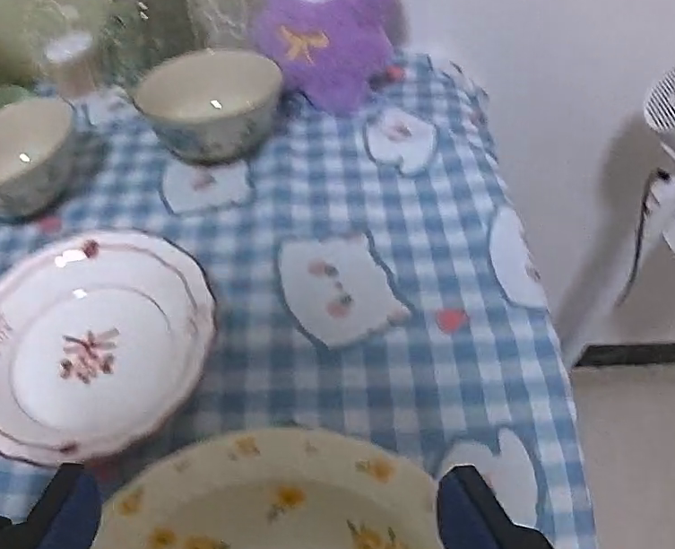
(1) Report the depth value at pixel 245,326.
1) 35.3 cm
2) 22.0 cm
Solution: 1
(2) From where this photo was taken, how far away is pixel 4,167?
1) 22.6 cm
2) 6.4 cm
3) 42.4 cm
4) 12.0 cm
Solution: 3
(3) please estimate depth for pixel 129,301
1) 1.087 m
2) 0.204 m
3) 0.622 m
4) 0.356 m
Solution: 4
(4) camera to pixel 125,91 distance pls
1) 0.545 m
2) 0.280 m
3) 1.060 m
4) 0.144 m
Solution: 1
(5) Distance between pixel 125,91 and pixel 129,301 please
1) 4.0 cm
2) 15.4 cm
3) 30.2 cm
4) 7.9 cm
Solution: 3
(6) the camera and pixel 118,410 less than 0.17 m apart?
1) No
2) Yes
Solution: 1
